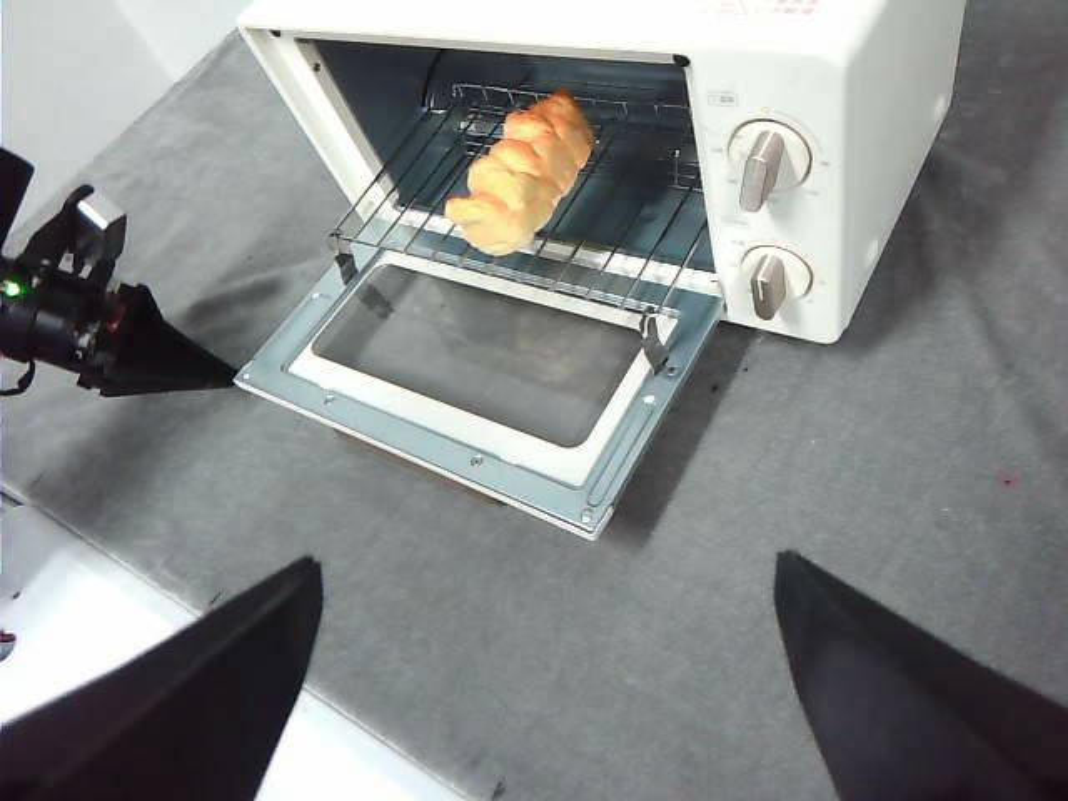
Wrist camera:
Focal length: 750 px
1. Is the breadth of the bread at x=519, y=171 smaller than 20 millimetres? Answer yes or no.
No.
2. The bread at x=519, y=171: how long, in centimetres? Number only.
10.7
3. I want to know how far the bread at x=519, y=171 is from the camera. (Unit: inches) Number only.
16.8
